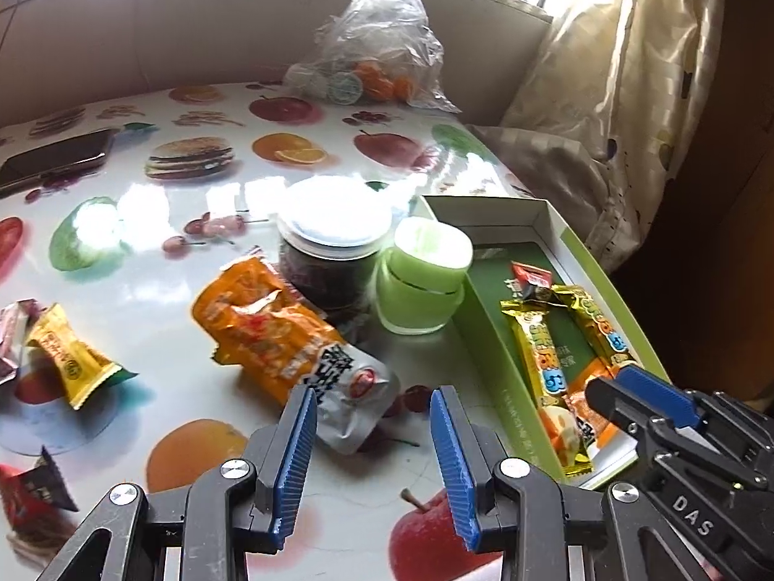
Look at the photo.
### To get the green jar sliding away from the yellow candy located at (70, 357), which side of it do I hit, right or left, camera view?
left

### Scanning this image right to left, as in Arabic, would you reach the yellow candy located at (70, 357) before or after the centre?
after

